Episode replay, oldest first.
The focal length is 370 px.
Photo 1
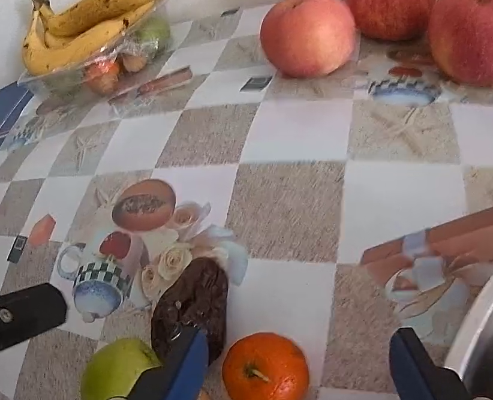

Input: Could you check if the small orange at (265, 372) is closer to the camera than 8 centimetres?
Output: no
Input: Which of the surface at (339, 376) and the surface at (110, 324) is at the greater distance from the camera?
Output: The surface at (110, 324) is more distant.
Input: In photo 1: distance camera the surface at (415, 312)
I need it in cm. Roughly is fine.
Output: It's 15 centimetres away.
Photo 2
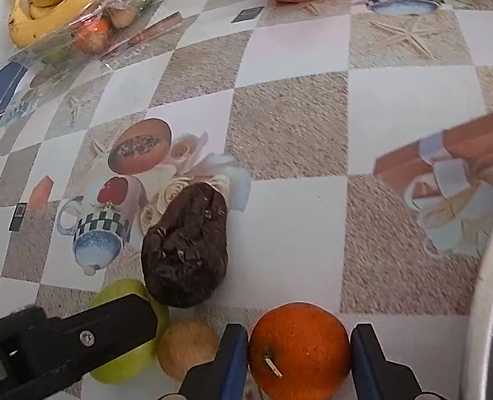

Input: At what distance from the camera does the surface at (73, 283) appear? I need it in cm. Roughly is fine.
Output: About 21 centimetres from the camera.
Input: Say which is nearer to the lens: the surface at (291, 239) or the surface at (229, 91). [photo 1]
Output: The closer one is the surface at (291, 239).
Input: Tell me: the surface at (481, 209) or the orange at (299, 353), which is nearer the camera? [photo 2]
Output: the orange at (299, 353)
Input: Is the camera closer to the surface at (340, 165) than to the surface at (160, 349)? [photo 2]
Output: no
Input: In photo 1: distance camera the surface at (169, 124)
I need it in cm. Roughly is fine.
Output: It's about 29 centimetres away.
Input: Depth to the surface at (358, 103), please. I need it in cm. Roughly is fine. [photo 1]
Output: About 24 centimetres from the camera.
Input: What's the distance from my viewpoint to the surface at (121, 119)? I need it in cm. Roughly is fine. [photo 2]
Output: I'd estimate 26 centimetres.
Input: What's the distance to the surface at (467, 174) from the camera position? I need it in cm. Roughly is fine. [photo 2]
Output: Maybe 14 centimetres.
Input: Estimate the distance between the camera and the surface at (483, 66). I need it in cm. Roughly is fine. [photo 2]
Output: 15 centimetres.
